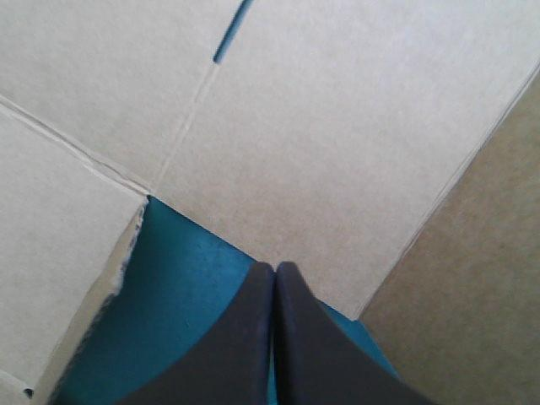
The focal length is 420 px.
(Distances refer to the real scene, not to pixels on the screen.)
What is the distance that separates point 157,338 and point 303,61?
137 mm

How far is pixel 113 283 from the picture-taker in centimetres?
18.6

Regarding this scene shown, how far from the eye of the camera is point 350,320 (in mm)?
183

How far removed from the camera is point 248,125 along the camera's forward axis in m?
0.171

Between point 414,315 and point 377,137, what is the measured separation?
0.257ft

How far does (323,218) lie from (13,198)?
0.134 metres

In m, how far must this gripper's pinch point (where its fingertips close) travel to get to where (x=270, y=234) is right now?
0.057

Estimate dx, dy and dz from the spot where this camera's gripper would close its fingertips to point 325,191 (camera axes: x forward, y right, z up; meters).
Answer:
(0.052, 0.022, 0.029)

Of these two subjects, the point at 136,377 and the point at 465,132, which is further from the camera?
the point at 136,377

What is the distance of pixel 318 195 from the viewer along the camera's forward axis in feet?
0.573

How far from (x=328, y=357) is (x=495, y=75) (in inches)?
5.42

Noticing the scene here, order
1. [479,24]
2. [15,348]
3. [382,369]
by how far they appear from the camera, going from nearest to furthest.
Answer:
[382,369]
[479,24]
[15,348]

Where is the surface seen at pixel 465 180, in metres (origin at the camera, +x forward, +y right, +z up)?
(0.170, 0.079, 0.001)

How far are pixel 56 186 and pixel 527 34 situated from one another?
19.9cm

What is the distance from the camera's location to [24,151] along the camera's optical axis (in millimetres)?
178

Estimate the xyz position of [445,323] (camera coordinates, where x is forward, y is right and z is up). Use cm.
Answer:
(16.8, 7.1, -5.6)

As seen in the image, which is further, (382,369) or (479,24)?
(479,24)

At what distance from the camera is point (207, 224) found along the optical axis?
17.9 cm

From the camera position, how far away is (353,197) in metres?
0.174

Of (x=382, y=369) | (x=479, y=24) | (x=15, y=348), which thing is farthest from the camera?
(x=15, y=348)

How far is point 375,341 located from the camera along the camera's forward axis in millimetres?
183

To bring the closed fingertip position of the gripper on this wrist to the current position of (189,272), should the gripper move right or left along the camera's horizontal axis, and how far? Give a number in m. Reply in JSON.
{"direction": "left", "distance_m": 0.037}

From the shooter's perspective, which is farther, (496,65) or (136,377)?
(136,377)

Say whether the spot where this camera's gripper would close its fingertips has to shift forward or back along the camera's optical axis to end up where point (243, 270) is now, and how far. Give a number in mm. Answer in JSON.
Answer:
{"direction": "forward", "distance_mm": 61}

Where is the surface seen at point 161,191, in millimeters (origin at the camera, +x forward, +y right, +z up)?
(178, -46, -4)

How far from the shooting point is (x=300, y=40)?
0.163m
